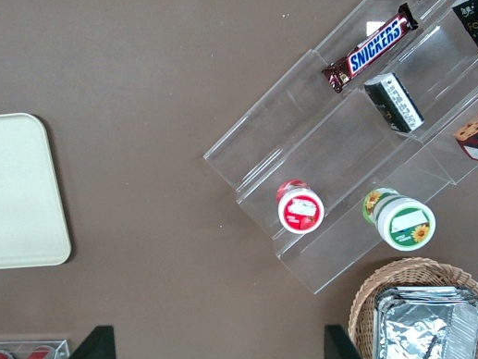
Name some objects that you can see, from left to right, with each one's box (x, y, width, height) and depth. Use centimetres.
- chocolate bar: [322, 4, 96, 89]; 47.5 cm
- chocolate bar: [364, 72, 59, 61]; 41.5 cm

